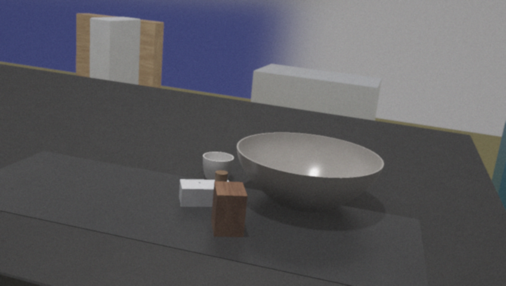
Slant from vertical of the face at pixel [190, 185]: 89 deg
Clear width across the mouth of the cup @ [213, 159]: 5 centimetres
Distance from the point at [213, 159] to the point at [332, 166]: 21 centimetres
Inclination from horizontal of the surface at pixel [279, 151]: 57 deg
